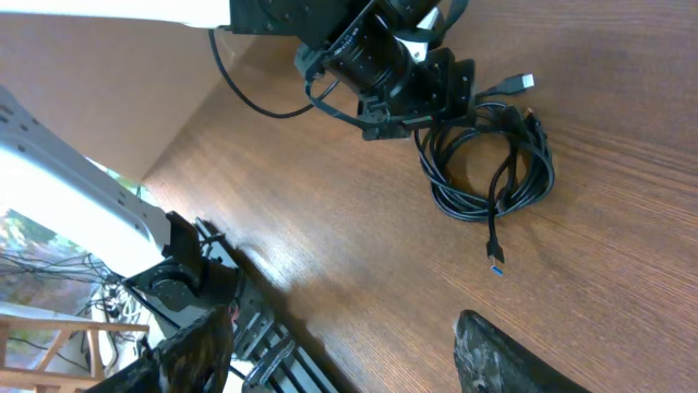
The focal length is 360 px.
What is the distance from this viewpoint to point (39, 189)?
268 millimetres

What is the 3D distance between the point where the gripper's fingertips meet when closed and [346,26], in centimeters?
21.1

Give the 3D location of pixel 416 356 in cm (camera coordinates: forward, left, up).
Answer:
(34.5, -6.9, -15.8)

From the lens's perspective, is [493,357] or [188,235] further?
[188,235]

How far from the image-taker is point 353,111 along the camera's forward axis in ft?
1.871

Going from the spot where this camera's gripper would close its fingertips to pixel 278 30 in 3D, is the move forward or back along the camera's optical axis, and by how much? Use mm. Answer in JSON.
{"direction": "forward", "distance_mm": 132}

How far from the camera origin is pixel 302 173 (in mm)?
566

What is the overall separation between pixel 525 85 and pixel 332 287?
1.090ft

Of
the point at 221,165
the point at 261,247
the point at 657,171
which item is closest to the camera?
the point at 657,171

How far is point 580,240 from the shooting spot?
1.037 ft

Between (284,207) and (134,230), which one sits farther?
(284,207)

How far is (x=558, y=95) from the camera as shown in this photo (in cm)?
39.5

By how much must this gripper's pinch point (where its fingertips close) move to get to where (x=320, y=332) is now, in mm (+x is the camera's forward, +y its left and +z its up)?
(319, 30, -126)

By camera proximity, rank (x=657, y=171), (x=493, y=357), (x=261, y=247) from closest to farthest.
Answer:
1. (x=493, y=357)
2. (x=657, y=171)
3. (x=261, y=247)

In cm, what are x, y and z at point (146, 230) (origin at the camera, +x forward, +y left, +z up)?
(33.6, 19.0, -3.4)

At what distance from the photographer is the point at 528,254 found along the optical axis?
33.4 cm

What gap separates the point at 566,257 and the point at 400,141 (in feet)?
0.813

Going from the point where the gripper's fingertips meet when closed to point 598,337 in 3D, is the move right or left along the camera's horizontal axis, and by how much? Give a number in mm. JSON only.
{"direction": "right", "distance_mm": 201}

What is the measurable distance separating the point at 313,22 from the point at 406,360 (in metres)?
0.311

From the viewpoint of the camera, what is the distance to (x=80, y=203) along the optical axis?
287 millimetres

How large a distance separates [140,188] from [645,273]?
961 millimetres

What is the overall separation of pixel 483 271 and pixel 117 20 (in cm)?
86.0

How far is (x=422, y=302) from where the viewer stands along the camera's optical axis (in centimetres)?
36.7

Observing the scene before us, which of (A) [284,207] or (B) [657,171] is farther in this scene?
(A) [284,207]

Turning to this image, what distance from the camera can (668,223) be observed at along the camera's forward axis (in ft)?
0.948

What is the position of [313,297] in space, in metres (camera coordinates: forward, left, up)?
(0.443, 0.040, -0.128)

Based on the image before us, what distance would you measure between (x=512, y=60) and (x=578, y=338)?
0.336m
